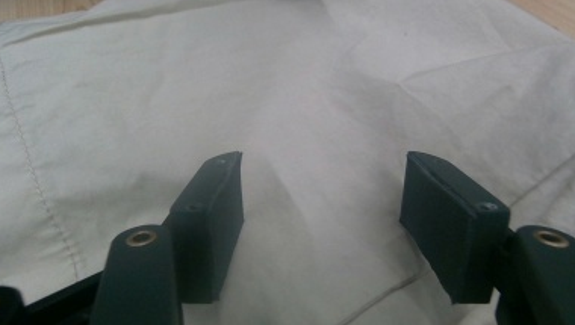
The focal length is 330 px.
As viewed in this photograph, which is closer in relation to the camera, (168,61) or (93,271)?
(93,271)

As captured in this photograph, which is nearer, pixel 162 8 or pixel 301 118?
pixel 301 118

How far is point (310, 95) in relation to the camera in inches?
5.74

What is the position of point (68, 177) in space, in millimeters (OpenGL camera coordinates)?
(-84, -6, -128)

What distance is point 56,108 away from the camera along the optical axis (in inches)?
5.83

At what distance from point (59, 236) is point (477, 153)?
152 millimetres

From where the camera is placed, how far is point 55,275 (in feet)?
0.37

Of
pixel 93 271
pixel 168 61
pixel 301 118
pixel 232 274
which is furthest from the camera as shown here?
pixel 168 61

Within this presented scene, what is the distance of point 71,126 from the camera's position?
14.2 cm

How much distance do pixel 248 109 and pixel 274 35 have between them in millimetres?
50

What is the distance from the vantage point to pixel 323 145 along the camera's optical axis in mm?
133

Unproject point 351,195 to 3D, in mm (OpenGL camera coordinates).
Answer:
(24, -12, -120)

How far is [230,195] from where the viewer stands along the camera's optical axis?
0.09 m

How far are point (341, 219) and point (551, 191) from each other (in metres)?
0.07

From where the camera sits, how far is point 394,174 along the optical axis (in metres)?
0.11

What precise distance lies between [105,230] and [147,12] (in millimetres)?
122

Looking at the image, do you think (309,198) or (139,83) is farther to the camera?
(139,83)

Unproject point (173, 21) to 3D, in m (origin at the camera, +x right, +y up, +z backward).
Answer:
(-0.061, 0.075, -0.175)

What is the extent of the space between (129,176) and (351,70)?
0.346ft

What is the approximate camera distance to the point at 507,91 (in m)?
0.14

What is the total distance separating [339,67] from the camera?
15.3cm

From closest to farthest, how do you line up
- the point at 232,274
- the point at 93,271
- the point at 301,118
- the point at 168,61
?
the point at 232,274 < the point at 93,271 < the point at 301,118 < the point at 168,61
